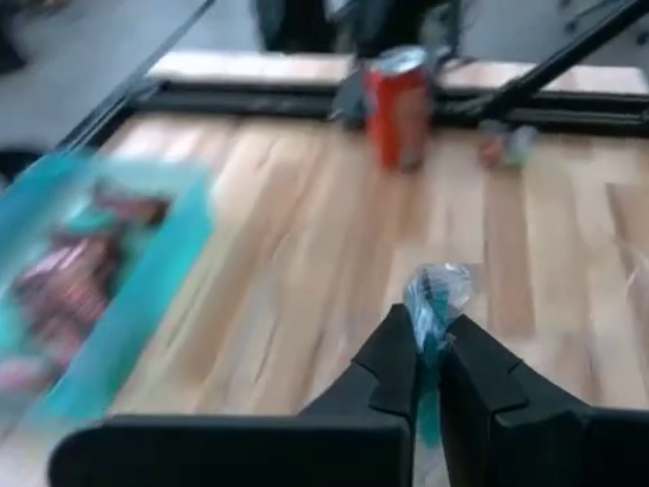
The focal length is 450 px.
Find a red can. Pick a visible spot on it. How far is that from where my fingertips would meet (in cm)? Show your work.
Where the fingertips would meet: at (425, 328), depth ≈ 11.0 cm
Red can: at (398, 84), depth ≈ 45.3 cm
Ahead = object depth − fingertip depth = 45.3 − 11.0 = 34.3 cm
Right of the fingertips ≈ 0.5 cm
Down from the fingertips ≈ -18.6 cm
Distance = √(ahead² + right² + down²) = √(34.3² + 0.5² + (-18.6)²) = 39.0 cm
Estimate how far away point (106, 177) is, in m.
0.483
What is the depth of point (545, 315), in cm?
39.5
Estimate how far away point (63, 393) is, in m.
0.307
